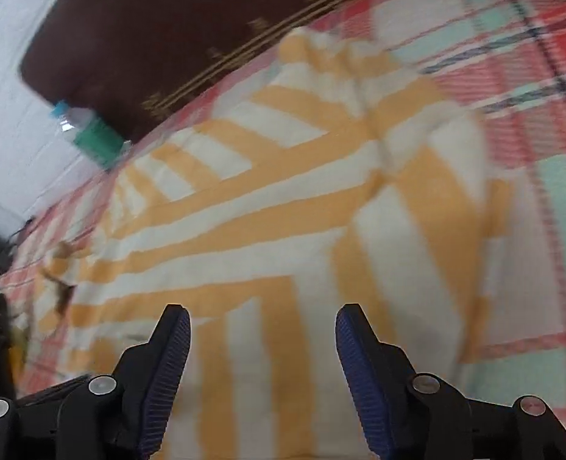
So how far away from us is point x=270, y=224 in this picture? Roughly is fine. 23 centimetres
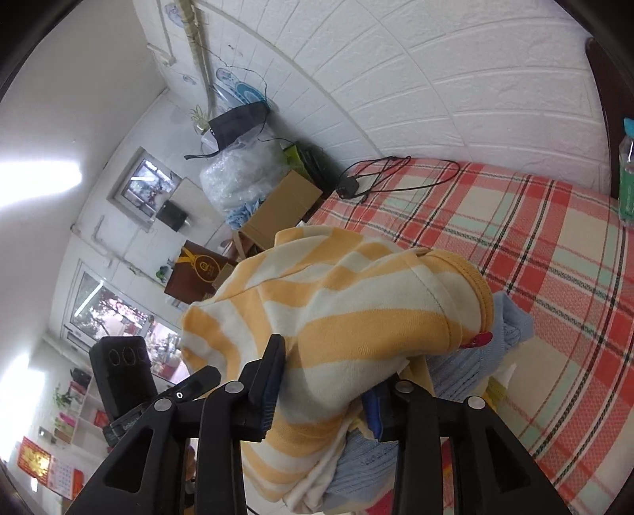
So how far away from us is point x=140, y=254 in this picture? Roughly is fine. 167 centimetres
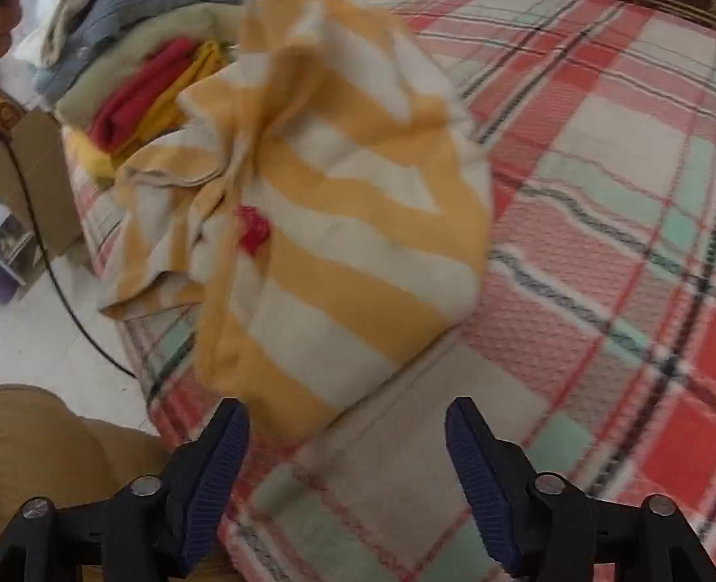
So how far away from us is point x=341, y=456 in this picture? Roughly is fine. 14 centimetres
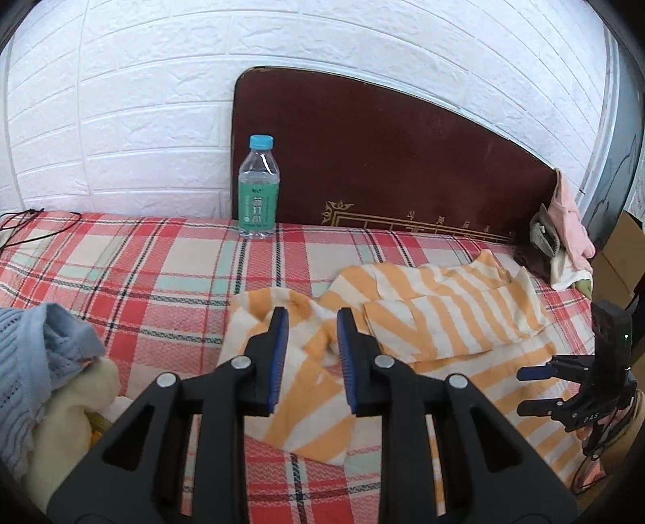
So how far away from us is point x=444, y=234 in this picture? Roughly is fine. 47 centimetres
